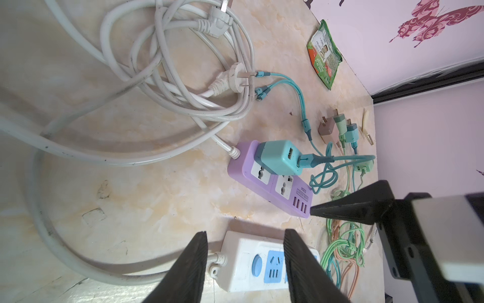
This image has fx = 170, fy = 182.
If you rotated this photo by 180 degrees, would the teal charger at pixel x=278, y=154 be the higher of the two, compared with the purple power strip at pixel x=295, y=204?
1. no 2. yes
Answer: 1
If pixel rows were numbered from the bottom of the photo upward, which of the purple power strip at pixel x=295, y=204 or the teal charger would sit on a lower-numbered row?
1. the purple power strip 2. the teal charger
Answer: 1
